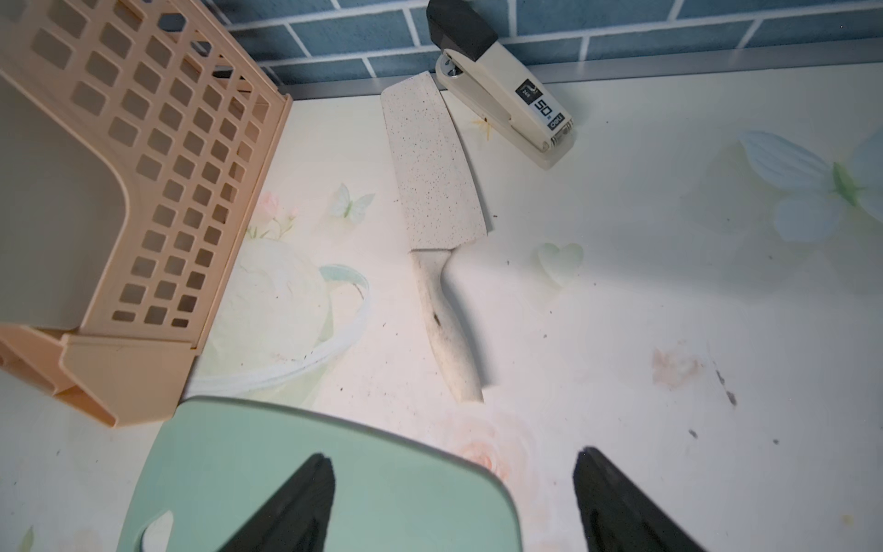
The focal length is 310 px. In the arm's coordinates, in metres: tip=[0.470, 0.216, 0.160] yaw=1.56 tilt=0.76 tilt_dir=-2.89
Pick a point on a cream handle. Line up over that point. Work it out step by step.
Cream handle: at (449, 343)
Spot straight below the gripper: (488, 407)
Offset right in the picture: about -0.025 m
Offset up in the picture: about 0.042 m
Picture right, in the arm's axes = (cos(yaw), sin(yaw)) = (cos(1.56), sin(1.56)) = (0.011, 1.000)
Picture up, in the arm's axes = (-sin(yaw), cos(yaw)) = (-1.000, 0.011)
Move = offset right * picture right + offset up * picture up = -0.025 * (0.011, 1.000) + 0.042 * (-1.000, 0.011) = (-0.042, -0.025) m
New position = tip + move = (0.470, 0.216) + (-0.042, -0.025) = (0.428, 0.191) m
Length of the move = sqrt((-0.042)^2 + (-0.025)^2) = 0.049 m
Lined up to begin with (within 0.02 m)? 0.049 >= 0.02, so no
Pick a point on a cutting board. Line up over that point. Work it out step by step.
Cutting board: at (415, 499)
Spot straight below the gripper: (488, 407)
Offset right in the picture: about -0.056 m
Offset up in the picture: about -0.063 m
Picture right, in the arm's axes = (cos(yaw), sin(yaw)) = (cos(1.56), sin(1.56)) = (0.011, 1.000)
Picture up, in the arm's axes = (-sin(yaw), cos(yaw)) = (-1.000, 0.011)
Move = offset right * picture right + offset up * picture up = -0.056 * (0.011, 1.000) + (-0.063) * (-1.000, 0.011) = (0.062, -0.057) m
New position = tip + move = (0.470, 0.216) + (0.062, -0.057) = (0.532, 0.159) m
Length of the move = sqrt(0.062^2 + (-0.057)^2) = 0.084 m
Lined up to begin with (within 0.02 m)? 0.084 >= 0.02, so no
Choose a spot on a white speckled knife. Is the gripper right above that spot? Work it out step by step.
White speckled knife: at (437, 186)
Spot straight below the gripper: (488, 407)
Offset right in the picture: about -0.041 m
Offset up in the picture: about 0.175 m
Picture right, in the arm's axes = (cos(yaw), sin(yaw)) = (cos(1.56), sin(1.56)) = (0.011, 1.000)
Picture up, in the arm's axes = (-sin(yaw), cos(yaw)) = (-1.000, 0.011)
Move = offset right * picture right + offset up * picture up = -0.041 * (0.011, 1.000) + 0.175 * (-1.000, 0.011) = (-0.175, -0.039) m
New position = tip + move = (0.470, 0.216) + (-0.175, -0.039) = (0.295, 0.177) m
Length of the move = sqrt((-0.175)^2 + (-0.039)^2) = 0.179 m
Lined up (within 0.02 m)? 0.179 >= 0.02, so no
